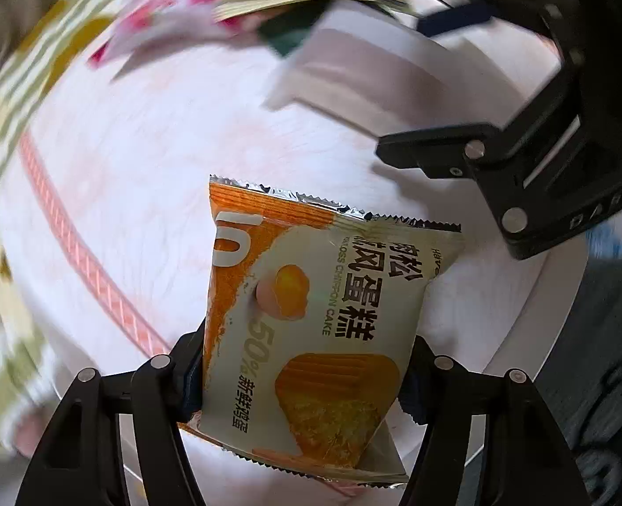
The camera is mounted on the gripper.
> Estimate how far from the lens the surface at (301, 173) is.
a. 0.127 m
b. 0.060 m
a
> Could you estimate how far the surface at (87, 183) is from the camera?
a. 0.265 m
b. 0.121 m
b
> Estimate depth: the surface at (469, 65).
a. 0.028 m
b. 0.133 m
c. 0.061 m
b
